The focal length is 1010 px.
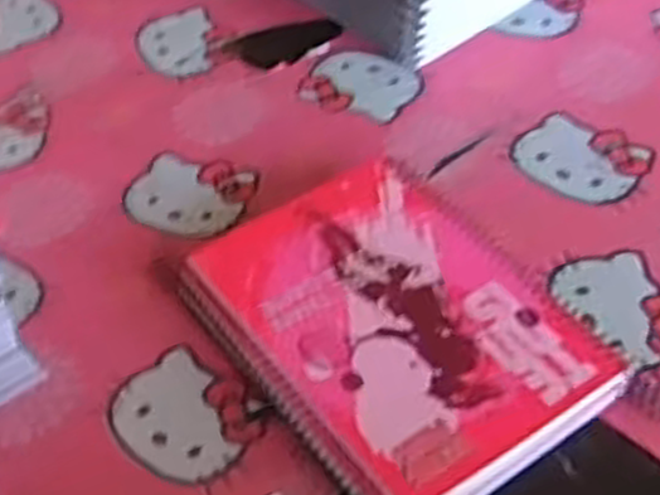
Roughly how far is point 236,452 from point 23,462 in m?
0.115

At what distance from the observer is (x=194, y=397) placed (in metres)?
0.563

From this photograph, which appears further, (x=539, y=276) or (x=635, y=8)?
(x=635, y=8)

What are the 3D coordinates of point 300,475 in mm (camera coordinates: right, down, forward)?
(-17, 118, 535)

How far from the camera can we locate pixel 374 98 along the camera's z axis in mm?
744

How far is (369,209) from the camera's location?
61.8cm

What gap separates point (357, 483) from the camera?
514 millimetres

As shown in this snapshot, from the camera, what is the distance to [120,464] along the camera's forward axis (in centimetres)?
53.4

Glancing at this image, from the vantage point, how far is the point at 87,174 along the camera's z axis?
2.224ft

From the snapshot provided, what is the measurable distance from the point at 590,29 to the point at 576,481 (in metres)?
0.394

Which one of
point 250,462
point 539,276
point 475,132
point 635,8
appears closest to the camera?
point 250,462

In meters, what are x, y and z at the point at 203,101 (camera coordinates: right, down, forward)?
(-0.092, -0.107, 0.729)

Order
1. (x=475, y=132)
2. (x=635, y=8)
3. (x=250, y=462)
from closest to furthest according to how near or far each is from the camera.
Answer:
1. (x=250, y=462)
2. (x=475, y=132)
3. (x=635, y=8)

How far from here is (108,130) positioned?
2.322 ft

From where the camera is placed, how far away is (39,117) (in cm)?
71.2

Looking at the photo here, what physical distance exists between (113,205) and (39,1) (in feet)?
0.857

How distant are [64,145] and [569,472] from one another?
38.9 centimetres

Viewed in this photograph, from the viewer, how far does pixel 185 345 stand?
1.915ft

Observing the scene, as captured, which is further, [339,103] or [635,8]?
[635,8]

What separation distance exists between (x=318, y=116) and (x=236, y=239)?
146 millimetres

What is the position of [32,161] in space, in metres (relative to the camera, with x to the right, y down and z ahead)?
(-0.208, -0.060, 0.683)

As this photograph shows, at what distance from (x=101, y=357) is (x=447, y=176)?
25.8 centimetres
